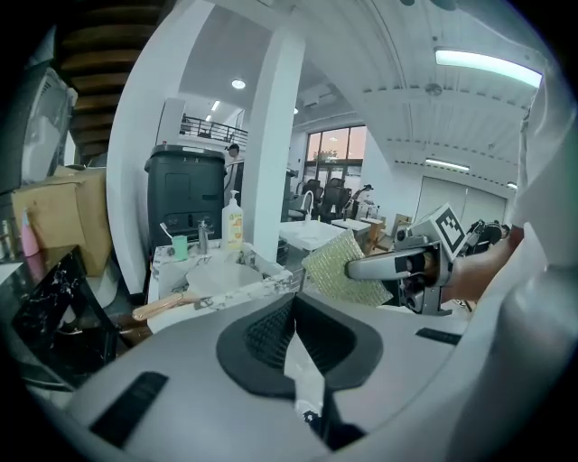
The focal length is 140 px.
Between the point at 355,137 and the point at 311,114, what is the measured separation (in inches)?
87.00

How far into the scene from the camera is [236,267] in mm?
657

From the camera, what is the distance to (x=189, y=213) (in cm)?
81.4

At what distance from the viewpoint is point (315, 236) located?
1.12 m

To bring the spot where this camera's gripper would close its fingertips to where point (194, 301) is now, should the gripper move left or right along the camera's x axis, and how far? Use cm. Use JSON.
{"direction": "left", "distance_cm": 25.6}

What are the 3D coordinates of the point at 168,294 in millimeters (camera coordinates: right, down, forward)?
(-533, 290, 450)

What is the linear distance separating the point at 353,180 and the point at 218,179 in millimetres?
5887

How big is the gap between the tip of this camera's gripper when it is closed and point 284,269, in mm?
423

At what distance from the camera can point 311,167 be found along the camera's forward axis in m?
6.59

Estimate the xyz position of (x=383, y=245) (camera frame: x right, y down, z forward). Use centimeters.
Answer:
(282.8, 51.5, 365.3)

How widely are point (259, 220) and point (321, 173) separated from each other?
6319mm

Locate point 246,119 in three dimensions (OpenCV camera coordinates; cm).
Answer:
(-187.0, -470.9, 480.7)

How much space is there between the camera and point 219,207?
0.98m

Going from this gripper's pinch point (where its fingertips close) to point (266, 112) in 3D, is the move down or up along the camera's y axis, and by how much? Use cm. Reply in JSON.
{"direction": "up", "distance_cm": 75.9}

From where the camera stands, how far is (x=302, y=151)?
251.23 inches

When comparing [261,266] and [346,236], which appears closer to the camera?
[346,236]

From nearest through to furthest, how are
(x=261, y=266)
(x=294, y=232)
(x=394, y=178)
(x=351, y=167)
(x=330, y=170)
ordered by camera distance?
1. (x=261, y=266)
2. (x=294, y=232)
3. (x=394, y=178)
4. (x=351, y=167)
5. (x=330, y=170)

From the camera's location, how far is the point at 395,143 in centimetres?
271.7

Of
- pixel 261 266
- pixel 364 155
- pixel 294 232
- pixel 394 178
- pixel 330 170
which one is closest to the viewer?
pixel 261 266

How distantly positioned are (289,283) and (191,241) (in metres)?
0.81

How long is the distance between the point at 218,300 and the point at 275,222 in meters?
0.70

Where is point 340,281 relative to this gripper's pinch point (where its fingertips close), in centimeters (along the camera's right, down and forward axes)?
(6.2, 2.0, 6.4)

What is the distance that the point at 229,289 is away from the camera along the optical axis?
573mm

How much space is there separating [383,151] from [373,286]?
467.4 centimetres

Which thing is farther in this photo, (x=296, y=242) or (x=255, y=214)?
(x=296, y=242)

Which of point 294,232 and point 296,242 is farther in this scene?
point 294,232

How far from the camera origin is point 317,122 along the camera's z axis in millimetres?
5213
